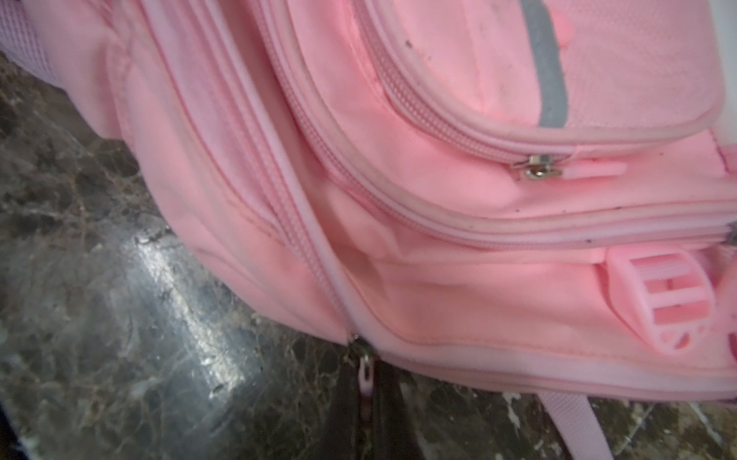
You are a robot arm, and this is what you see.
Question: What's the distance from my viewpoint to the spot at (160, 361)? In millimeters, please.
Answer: 89 millimeters.

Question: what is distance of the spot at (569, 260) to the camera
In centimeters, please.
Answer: Roughly 9.9 centimeters from the viewpoint.

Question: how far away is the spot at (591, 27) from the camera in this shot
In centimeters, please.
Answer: Somewhere near 9.6 centimeters.

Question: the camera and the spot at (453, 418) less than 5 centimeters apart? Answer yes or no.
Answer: No

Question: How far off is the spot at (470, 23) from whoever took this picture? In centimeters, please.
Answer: Roughly 8.0 centimeters from the viewpoint.

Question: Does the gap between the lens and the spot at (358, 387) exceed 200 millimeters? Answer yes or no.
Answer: No

